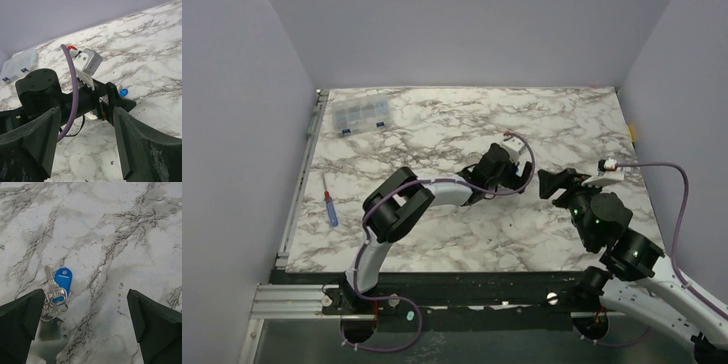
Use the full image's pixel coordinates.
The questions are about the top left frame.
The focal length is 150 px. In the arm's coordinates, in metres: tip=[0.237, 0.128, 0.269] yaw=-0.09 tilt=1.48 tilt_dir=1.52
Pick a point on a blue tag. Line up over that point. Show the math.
Blue tag: at (124, 93)
Going straight down, the gripper lands at: (138, 157)
Offset right in the picture ≈ -0.009 m
Offset up in the picture ≈ 0.178 m
Picture right, in the arm's axes = (cos(yaw), sin(yaw)) = (cos(-0.09), sin(-0.09)) = (0.996, -0.090)
Picture up, in the arm's axes = (-sin(yaw), cos(yaw)) = (0.090, 0.996)
Move = offset right * picture right + offset up * picture up = -0.009 * (0.996, -0.090) + 0.178 * (0.090, 0.996) = (0.007, 0.178) m
Target = tip + move = (0.237, 0.128) + (0.007, 0.178) = (0.244, 0.306) m
Length of the move = sqrt(0.007^2 + 0.178^2) = 0.178 m
Lined up to begin with (within 0.02 m)? 0.178 >= 0.02, so no
